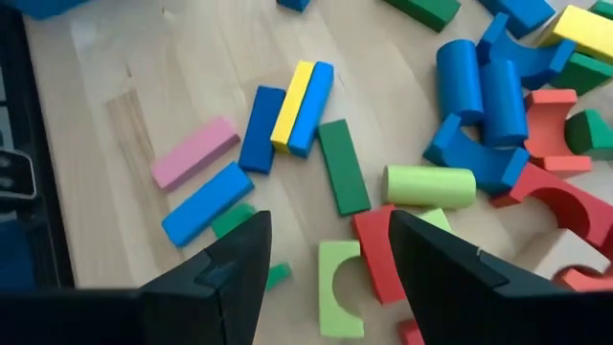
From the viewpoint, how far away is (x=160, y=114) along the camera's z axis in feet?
0.930

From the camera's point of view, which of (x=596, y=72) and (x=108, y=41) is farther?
(x=108, y=41)

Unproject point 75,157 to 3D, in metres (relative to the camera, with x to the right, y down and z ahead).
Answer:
(-0.210, -0.014, 0.282)

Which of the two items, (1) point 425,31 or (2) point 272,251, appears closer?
(2) point 272,251

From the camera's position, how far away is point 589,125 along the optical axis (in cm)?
21.5

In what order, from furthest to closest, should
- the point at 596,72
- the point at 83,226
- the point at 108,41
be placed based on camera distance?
1. the point at 108,41
2. the point at 83,226
3. the point at 596,72

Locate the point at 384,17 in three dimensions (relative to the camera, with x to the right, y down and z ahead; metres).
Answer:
(0.073, -0.143, 0.285)

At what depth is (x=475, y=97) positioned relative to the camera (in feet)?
0.751

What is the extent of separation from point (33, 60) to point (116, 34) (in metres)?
0.090

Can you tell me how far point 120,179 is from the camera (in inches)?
10.70

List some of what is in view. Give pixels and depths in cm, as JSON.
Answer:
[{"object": "blocks", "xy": [345, 171], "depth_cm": 23.9}]

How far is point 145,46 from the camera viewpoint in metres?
0.305

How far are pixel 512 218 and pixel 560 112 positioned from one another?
85 millimetres

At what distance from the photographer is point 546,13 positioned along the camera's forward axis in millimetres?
254

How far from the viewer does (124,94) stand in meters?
0.293

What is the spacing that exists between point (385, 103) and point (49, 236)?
0.304 m

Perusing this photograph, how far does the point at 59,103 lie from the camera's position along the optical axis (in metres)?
0.298

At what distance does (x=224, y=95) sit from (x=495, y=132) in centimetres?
22.3
